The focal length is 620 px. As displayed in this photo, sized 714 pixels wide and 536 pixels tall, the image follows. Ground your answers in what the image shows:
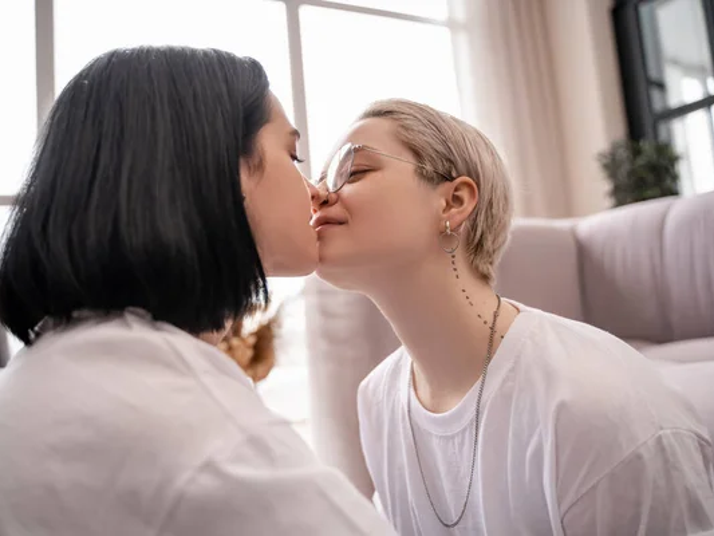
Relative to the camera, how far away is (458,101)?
4.78 meters

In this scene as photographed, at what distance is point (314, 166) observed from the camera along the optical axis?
4.06 meters

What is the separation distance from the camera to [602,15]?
4896 mm

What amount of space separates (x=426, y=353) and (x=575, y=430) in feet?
1.09

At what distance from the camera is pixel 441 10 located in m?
4.93

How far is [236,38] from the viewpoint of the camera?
3991mm

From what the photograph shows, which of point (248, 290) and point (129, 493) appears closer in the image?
point (129, 493)

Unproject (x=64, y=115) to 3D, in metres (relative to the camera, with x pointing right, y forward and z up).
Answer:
(-0.32, 0.67, 0.17)

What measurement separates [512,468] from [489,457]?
5cm

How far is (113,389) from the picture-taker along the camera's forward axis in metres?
0.49

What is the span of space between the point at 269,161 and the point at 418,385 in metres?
0.63

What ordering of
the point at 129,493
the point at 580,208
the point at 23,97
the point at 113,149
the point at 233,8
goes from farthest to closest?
the point at 580,208, the point at 233,8, the point at 23,97, the point at 113,149, the point at 129,493

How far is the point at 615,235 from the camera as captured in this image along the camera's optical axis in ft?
8.91

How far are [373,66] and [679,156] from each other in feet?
7.15

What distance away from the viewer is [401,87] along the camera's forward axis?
14.9ft

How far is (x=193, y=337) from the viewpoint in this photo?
60 centimetres

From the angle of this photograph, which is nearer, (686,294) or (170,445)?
(170,445)

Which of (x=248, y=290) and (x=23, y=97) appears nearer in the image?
(x=248, y=290)

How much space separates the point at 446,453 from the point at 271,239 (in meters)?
0.54

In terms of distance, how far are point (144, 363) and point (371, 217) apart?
66cm

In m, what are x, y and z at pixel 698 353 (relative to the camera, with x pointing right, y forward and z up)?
(1.20, 2.21, -0.30)

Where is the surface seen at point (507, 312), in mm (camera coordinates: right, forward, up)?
(276, 1153, -83)

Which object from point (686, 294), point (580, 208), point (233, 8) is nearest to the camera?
point (686, 294)
